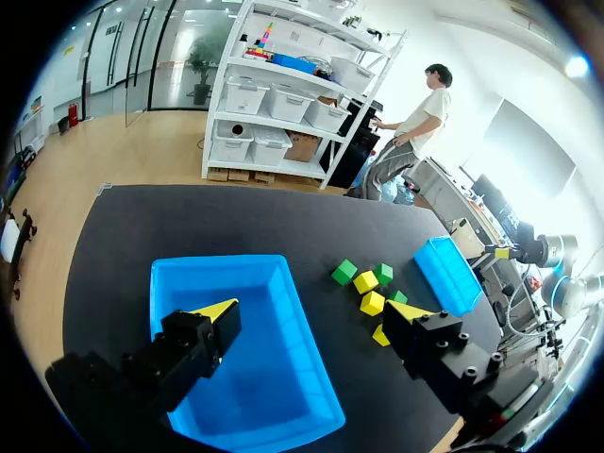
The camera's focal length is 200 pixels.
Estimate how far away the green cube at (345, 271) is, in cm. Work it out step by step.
Actual span ~ 4.2 cm
Edges: (336, 282), (352, 264)
Span in the image = sqrt((352 - 336)**2 + (282 - 264)**2) = 24 px
Distance from the camera = focal length * actual span / span in the image = 200 * 4.2 / 24 = 35.0 cm
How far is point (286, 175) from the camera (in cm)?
177.4
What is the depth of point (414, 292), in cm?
41.1
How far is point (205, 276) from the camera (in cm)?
22.3
